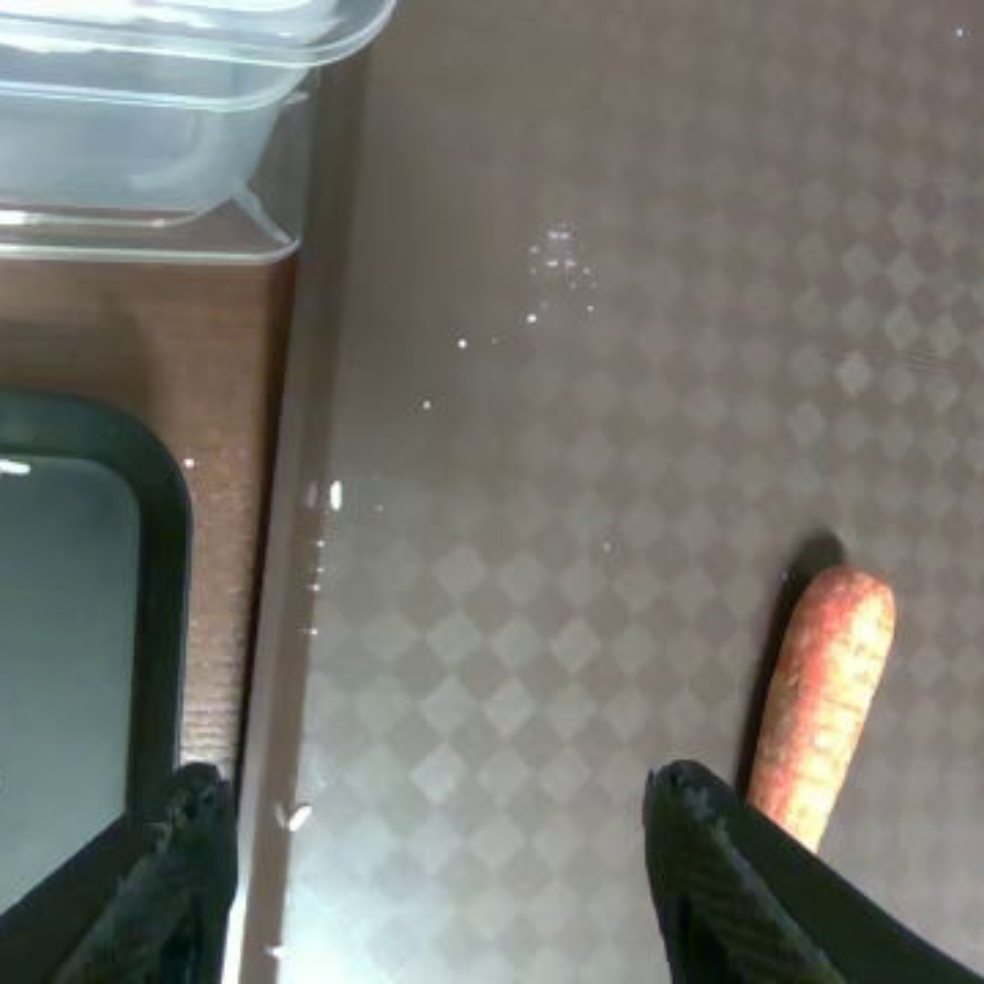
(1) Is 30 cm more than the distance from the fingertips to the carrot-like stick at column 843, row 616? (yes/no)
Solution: yes
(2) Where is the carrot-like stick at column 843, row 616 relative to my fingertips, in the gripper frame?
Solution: right 11.4 cm, down 6.6 cm and forward 13.4 cm
